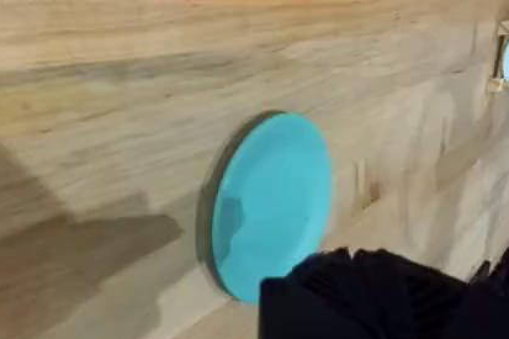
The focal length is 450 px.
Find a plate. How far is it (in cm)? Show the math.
Location: (272, 201)
Endpoints: (249, 302), (293, 115)
Size in pixels = √((293 - 249)² + (302 - 115)²) = 192 px
Physical size ≈ 11.3 cm
Distance = focal length · physical size / size in pixels = 450 · 11.3 / 192 = 26.5 cm
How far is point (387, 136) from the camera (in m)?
0.382
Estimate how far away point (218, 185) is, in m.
0.234
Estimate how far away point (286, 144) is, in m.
0.261
